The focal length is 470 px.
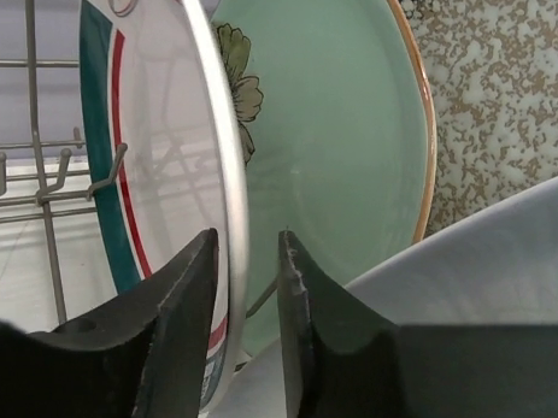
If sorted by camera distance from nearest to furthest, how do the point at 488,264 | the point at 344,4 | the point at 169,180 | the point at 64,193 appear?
1. the point at 488,264
2. the point at 344,4
3. the point at 169,180
4. the point at 64,193

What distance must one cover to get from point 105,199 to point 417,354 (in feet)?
0.847

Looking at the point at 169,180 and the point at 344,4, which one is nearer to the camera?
the point at 344,4

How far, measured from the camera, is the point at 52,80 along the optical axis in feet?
0.911

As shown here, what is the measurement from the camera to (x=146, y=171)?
23.2 centimetres

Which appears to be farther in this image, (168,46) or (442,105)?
(442,105)

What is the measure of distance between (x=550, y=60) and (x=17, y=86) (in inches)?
10.92

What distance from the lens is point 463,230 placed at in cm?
10.5

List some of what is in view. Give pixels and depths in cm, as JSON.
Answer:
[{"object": "big white plate", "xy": [532, 280], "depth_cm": 10.2}, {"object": "mint green plate", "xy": [351, 111], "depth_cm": 18.7}, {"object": "speckled plate", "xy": [538, 75], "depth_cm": 18.6}, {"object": "white rimmed round plate", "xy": [152, 111], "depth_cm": 21.3}]

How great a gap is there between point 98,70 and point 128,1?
0.054 m

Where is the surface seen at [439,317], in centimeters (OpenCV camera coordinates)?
(4.0, 2.7, 11.9)

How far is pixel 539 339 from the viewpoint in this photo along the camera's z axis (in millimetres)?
36

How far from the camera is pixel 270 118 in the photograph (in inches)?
9.66

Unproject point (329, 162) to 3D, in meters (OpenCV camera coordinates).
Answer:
(0.022, -0.020, 0.203)

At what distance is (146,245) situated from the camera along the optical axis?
0.814ft

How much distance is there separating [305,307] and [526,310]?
52 mm

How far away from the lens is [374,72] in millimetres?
172

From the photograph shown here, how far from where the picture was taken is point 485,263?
0.350ft
